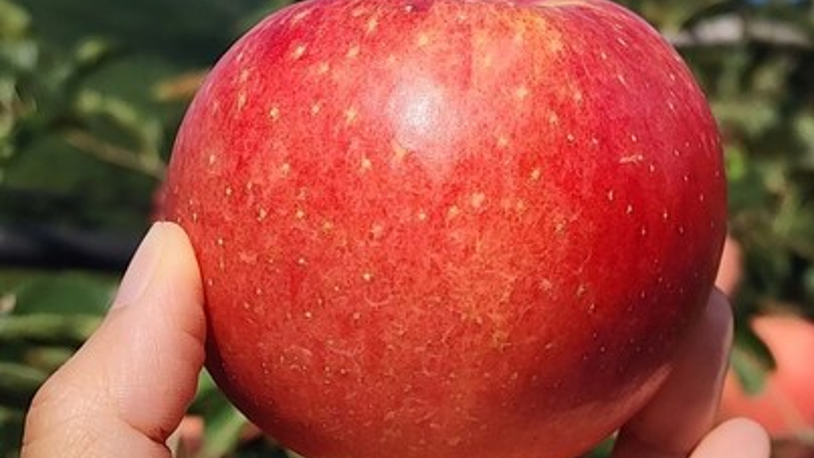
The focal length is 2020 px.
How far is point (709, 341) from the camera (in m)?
0.359
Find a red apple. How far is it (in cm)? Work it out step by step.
Position in the image: (447, 224)
Edge pixels: (196, 253), (722, 192)
Size in pixels = √((722 - 196)² + (253 - 192)²) = 530 px
Physical size ≈ 7.7 cm
Depth = focal length × physical size / size in pixels = 2020 × 7.7 / 530 = 29.3 cm
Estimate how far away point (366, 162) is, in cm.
28.9
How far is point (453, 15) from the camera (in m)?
0.298
